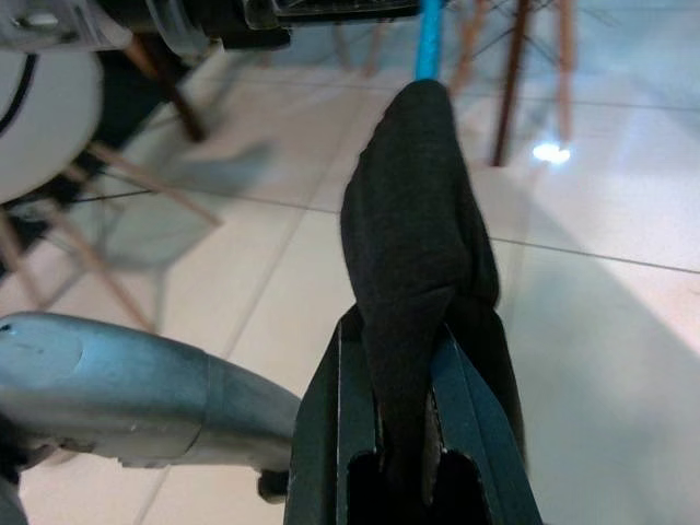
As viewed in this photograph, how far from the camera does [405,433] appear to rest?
7.2 cm

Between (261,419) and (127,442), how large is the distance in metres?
0.115

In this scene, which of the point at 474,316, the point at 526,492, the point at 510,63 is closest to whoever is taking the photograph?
the point at 526,492

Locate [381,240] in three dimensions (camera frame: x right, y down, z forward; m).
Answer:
(0.005, -0.003, 0.081)

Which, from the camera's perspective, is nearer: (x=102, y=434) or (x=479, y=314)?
(x=479, y=314)

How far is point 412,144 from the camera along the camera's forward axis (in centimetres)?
9.2

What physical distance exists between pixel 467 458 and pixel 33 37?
186 millimetres

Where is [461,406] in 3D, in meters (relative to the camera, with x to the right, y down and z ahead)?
(0.017, 0.024, 0.069)

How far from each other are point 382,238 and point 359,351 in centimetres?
2.1

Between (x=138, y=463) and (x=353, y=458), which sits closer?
(x=353, y=458)

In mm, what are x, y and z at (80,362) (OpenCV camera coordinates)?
(-180, 72, 291)

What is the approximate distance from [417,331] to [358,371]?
0.012 m

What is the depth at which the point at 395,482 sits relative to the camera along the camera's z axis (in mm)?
72

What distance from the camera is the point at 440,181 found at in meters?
0.088

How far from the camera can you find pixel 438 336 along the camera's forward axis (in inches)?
3.21

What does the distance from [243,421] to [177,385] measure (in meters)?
0.076

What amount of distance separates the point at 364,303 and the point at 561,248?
3.451ft

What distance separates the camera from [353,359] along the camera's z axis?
0.255ft

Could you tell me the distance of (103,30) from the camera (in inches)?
5.84

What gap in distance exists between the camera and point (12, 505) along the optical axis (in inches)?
10.65

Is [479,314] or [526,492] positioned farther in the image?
[479,314]

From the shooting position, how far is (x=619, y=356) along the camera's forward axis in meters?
0.836

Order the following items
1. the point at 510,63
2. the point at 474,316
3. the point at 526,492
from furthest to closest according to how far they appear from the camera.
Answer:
1. the point at 510,63
2. the point at 474,316
3. the point at 526,492
